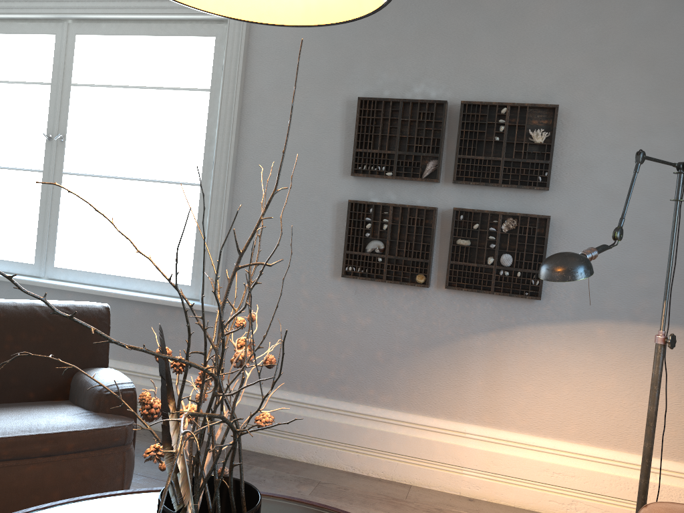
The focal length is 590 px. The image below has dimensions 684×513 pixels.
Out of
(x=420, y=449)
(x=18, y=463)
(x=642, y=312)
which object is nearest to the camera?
(x=18, y=463)

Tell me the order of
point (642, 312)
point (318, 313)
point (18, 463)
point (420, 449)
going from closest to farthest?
point (18, 463) < point (642, 312) < point (420, 449) < point (318, 313)

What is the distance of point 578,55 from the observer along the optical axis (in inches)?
114

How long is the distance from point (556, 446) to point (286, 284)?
5.30ft

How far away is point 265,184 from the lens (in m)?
3.34

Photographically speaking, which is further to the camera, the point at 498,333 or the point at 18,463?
the point at 498,333

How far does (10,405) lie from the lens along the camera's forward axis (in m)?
2.52

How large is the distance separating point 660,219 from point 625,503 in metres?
1.36

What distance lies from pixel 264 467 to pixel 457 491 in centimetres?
100

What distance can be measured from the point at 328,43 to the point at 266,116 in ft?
1.72

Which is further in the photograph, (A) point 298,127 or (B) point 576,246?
(A) point 298,127

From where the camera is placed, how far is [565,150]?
2.92 meters

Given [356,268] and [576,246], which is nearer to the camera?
[576,246]

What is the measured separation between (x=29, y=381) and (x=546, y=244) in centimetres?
246

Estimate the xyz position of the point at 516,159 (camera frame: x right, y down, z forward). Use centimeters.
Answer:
(86, -46, 292)

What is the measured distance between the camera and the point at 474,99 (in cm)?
304

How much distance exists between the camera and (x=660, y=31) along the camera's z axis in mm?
2810

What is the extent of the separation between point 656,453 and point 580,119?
5.37 ft

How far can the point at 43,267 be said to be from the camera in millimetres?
3762

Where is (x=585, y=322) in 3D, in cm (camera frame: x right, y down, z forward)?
(119, 34, 289)

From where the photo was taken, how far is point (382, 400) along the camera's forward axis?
3.15 meters

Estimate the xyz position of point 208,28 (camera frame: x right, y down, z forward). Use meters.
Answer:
(-0.78, -1.32, 3.48)

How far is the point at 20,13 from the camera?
3.77 meters
